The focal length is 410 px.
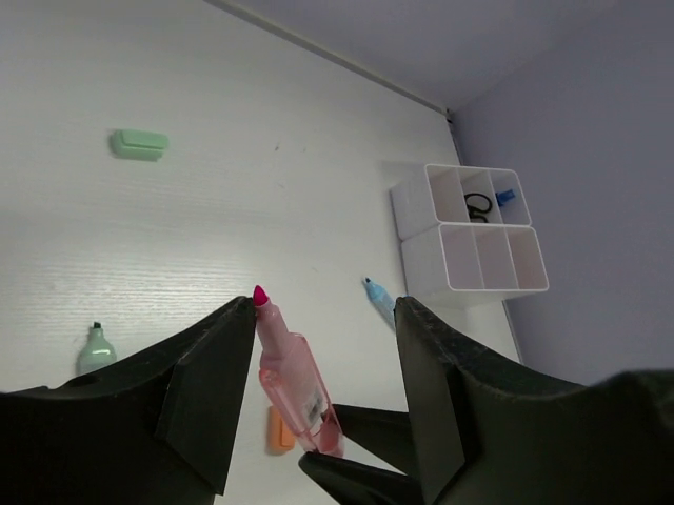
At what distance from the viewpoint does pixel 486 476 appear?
65mm

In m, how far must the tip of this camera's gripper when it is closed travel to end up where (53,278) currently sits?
0.254

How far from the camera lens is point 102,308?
31.5 cm

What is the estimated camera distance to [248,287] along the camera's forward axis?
1.339ft

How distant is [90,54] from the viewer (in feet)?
1.239

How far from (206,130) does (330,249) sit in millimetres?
192

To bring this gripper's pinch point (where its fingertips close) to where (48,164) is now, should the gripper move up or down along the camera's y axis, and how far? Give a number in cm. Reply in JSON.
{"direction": "up", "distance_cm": 9.1}

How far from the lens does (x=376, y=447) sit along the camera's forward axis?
206 mm

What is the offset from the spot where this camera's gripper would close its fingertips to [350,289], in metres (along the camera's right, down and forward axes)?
(0.018, 0.022, 0.352)

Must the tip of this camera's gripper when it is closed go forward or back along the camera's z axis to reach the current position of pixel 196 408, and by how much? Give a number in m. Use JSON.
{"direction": "back", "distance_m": 0.058}

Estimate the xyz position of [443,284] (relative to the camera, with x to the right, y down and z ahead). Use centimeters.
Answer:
(13.2, 3.3, 52.5)

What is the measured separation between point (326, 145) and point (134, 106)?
9.87 inches

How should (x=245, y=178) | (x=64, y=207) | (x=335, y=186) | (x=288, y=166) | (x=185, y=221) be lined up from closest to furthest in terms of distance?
(x=64, y=207) → (x=185, y=221) → (x=245, y=178) → (x=288, y=166) → (x=335, y=186)

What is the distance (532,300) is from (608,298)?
0.413 feet

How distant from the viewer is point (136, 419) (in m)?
0.066

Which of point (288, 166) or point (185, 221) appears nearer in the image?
point (185, 221)

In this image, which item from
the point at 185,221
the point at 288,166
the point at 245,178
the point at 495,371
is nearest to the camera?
the point at 495,371

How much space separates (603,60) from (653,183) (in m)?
0.233

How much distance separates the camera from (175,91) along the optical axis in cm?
42.8

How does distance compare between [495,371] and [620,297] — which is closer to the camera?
[495,371]

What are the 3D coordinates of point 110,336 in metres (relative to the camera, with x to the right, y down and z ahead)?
(-0.175, 0.059, 0.312)

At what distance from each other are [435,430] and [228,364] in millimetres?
59

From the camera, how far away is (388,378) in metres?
0.494

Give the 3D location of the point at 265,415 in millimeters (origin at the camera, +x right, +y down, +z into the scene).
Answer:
(-68, 143, 375)

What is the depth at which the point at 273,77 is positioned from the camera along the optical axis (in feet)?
1.769

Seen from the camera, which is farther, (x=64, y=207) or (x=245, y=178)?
(x=245, y=178)

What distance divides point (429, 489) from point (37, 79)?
418 mm
